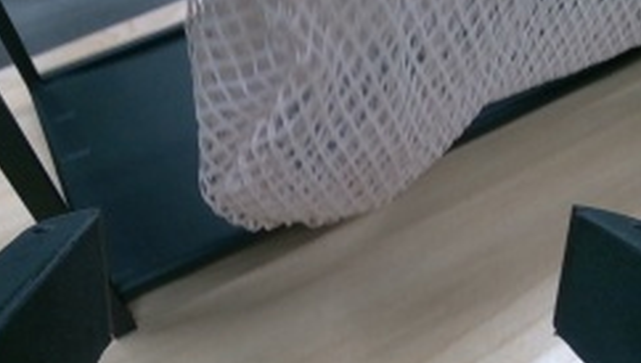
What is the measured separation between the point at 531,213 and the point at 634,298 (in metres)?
0.188

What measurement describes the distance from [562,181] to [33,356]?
10.17 inches

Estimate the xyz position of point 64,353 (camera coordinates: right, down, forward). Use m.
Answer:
(-0.036, 0.024, 0.077)

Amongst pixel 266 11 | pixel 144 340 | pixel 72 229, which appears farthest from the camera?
pixel 144 340

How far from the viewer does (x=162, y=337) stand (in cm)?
23.3

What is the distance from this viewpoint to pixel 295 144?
185 mm

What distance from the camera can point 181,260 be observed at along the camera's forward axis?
9.61 inches

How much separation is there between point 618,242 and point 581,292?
13mm

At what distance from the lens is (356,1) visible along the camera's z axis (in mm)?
167

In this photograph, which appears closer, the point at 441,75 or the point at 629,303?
the point at 629,303

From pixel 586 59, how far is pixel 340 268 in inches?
5.62

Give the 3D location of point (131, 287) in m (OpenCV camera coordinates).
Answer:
(-0.081, 0.045, 0.239)

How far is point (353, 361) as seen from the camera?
22.1 centimetres

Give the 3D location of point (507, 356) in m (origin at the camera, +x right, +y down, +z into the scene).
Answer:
(0.069, 0.066, 0.219)

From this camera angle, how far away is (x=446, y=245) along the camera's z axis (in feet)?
0.843

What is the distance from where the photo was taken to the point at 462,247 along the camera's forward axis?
0.256m

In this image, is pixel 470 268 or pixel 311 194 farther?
pixel 470 268

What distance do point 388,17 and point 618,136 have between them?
176 mm

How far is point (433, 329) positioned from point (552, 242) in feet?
0.226

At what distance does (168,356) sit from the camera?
8.95 inches

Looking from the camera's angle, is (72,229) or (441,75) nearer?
(72,229)

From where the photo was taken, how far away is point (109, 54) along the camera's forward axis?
367 mm

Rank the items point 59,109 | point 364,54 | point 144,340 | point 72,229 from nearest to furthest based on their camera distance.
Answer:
point 72,229 → point 364,54 → point 144,340 → point 59,109
